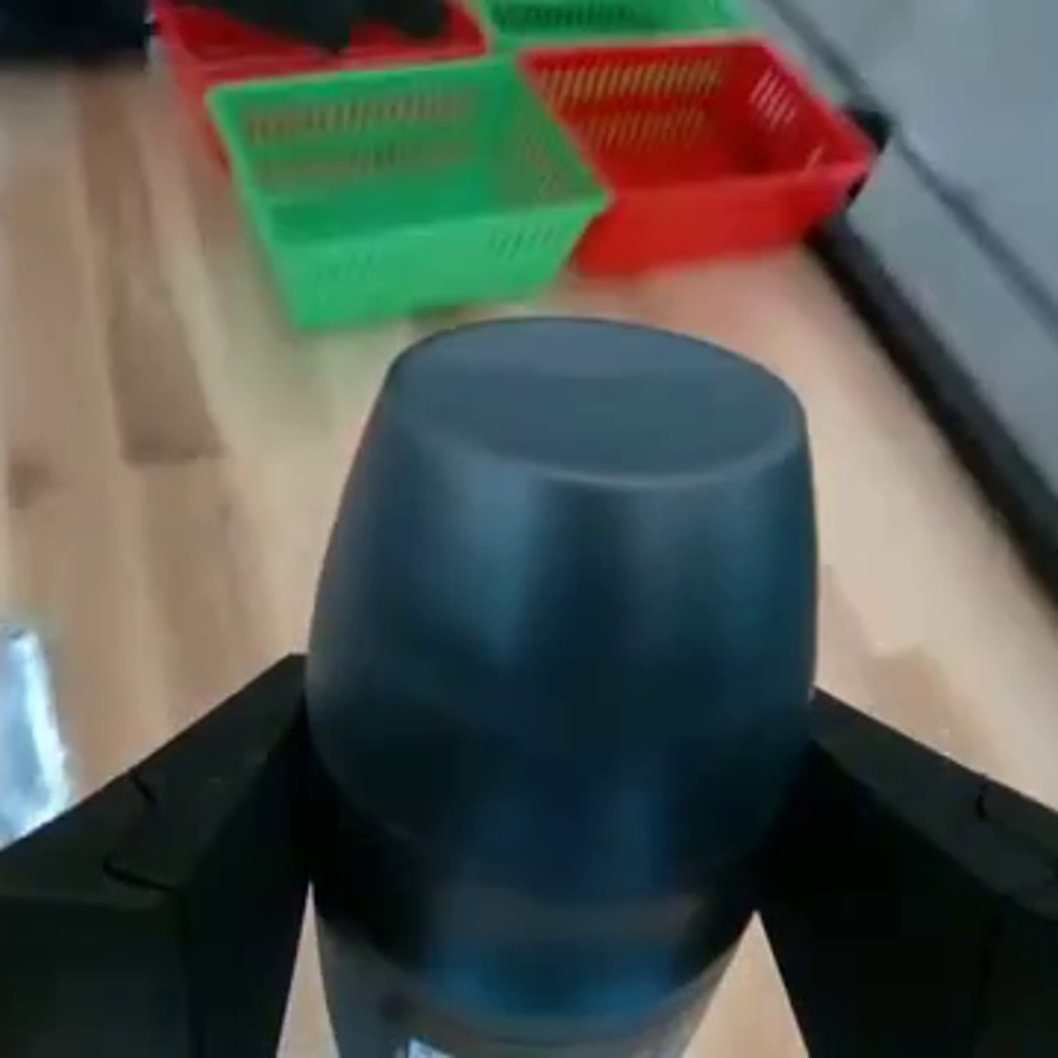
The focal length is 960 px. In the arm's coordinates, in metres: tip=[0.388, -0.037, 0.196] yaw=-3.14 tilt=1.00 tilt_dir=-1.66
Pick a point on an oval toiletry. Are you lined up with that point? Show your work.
Oval toiletry: at (556, 662)
Spot straight below the gripper: (524, 695)
Error right in the picture ≈ -0.007 m (as if seen from straight overhead; perspective puts the point's pixel right of the landing spot)
Error up in the picture ≈ -0.017 m (as if seen from straight overhead; perspective puts the point's pixel above the landing spot)
Picture right, in the arm's axes = (cos(yaw), sin(yaw)) = (cos(-3.14), sin(-3.14)) = (-1.000, -0.002)
Picture up, in the arm's axes = (-sin(yaw), cos(yaw)) = (0.002, -1.000)
Move = error right × picture right + error up × picture up = -0.007 × (-1.000, -0.002) + (-0.017) × (0.002, -1.000) = (0.007, 0.017) m
Goal = tip + move = (0.388, -0.037) + (0.007, 0.017) = (0.395, -0.020) m
Distance to move = √(0.007² + 0.017²) = 0.018 m
Lined up (within 0.02 m)? 0.018 < 0.02, so yes
